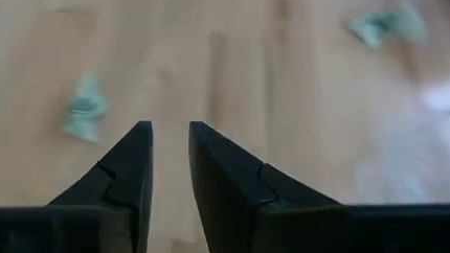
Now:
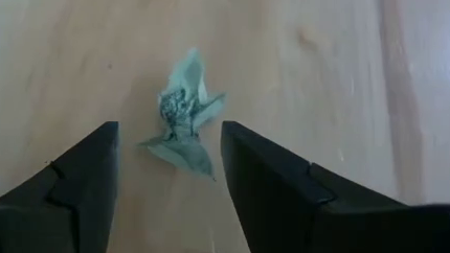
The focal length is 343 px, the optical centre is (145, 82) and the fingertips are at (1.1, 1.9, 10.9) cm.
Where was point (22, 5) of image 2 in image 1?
out of view
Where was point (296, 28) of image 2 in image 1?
[160, 66]
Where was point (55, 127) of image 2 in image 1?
[6, 122]
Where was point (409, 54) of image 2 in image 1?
[225, 82]
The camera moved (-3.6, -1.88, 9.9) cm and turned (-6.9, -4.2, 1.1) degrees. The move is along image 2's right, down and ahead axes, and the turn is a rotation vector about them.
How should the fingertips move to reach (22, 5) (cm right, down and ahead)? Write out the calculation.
Match in image 1: out of view, so can't triangulate
Depth by eye ≈ 14.1 cm
Right of the camera = (x - centre x) × depth / focal length = (22 - 145) × 14.1 / 343 = -5.1 cm
Down from the camera = (y - centre y) × depth / focal length = (5 - 82) × 14.1 / 343 = -3.2 cm
Offset = (right, down, depth) - fingertips = (-5.1, -3.2, 14.1) - (1.1, 1.9, 10.9) = (-6.2, -5.1, 3.2) cm
Between the fingers? no
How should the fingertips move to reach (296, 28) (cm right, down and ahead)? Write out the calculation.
Match in image 1: (160, 66)
Lens distortion: small
Corrected for the turn = (160, 66) rotated by (6.9, 4.2, -1.1) degrees = (185, 23)
Parallax in x = 185 - 296 = -111 px
Pixels from centre = 185 - 145 = 40 px
Depth = (focal length × move right - pixels from centre × move ahead) / parallax = (343 × (-3.6) - 40 × 9.9) / (-111) = (-1234.8 - 396) / (-111) = -1630.8 / (-111) = 14.7 cm
Right of the camera = (x - centre x) × depth / focal length = (296 - 145) × 14.7 / 343 = 6.5 cm
Down from the camera = (y - centre y) × depth / focal length = (28 - 82) × 14.7 / 343 = -2.3 cm
Offset = (right, down, depth) - fingertips = (6.5, -2.3, 14.7) - (1.1, 1.9, 10.9) = (5.4, -4.2, 3.8) cm
Between the fingers? no
